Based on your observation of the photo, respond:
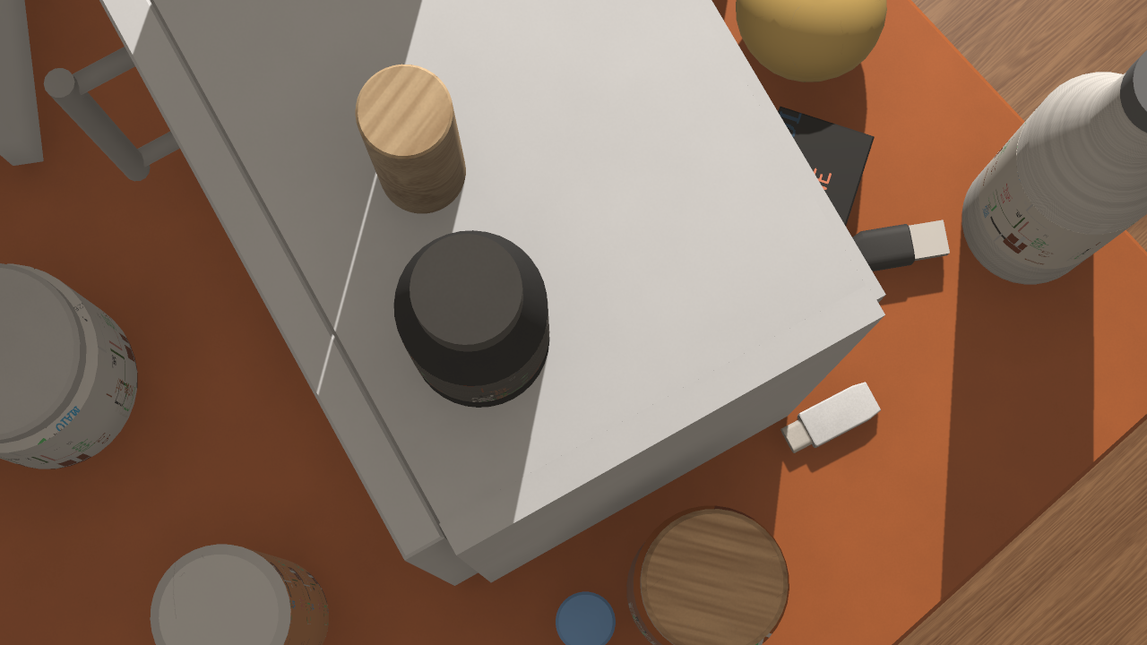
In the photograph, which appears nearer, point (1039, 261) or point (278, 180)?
point (278, 180)

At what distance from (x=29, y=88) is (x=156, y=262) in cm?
9.7

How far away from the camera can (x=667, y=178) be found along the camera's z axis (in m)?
0.64

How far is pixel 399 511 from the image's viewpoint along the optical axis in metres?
0.63

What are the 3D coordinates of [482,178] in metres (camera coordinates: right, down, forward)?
(-0.028, -0.045, 0.642)

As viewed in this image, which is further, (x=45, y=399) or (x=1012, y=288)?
(x=1012, y=288)

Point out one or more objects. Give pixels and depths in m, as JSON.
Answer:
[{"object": "cylinder", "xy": [412, 137], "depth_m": 0.568}]

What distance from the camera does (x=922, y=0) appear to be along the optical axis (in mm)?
1646

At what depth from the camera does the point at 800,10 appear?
34.67 inches

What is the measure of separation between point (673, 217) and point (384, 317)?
0.10 metres

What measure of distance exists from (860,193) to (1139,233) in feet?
2.47

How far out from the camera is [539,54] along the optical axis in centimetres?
64.9

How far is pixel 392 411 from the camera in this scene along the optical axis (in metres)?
0.63

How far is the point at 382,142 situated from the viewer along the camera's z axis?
0.57 m

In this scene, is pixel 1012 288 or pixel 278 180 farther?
pixel 1012 288

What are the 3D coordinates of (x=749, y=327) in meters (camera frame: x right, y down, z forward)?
(0.054, 0.002, 0.635)

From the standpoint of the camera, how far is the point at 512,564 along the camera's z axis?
0.86 metres

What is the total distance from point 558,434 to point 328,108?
12.6 cm
